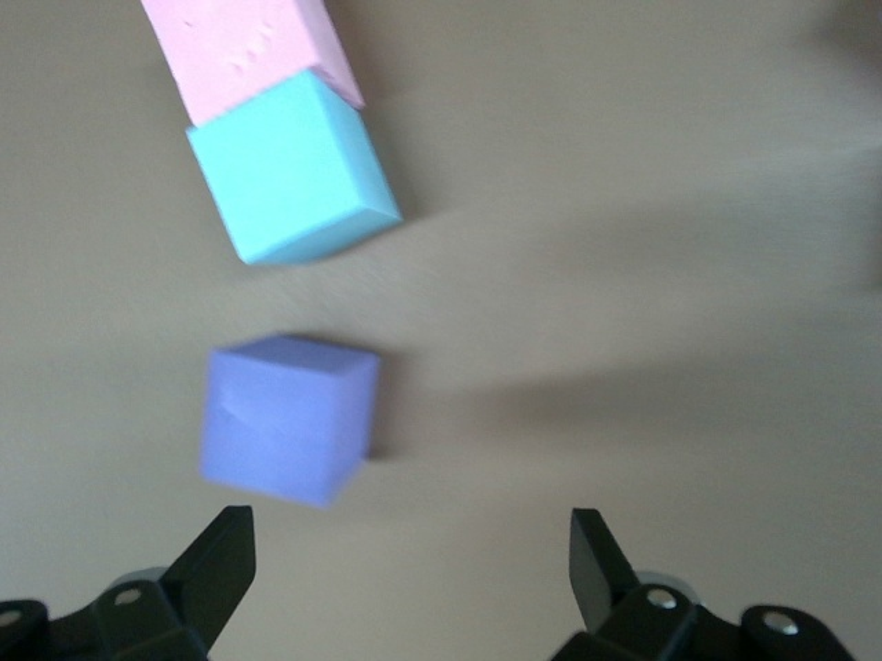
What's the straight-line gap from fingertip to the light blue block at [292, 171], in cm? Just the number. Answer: 14.8
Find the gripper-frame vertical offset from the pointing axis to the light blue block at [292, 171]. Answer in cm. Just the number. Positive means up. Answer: 12.4
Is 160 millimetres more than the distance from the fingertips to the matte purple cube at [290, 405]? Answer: yes
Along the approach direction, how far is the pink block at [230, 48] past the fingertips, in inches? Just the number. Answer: 2.7
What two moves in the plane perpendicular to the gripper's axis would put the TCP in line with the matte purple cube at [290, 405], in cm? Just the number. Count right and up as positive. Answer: (-5.6, 2.7)
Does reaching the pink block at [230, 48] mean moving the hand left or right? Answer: left
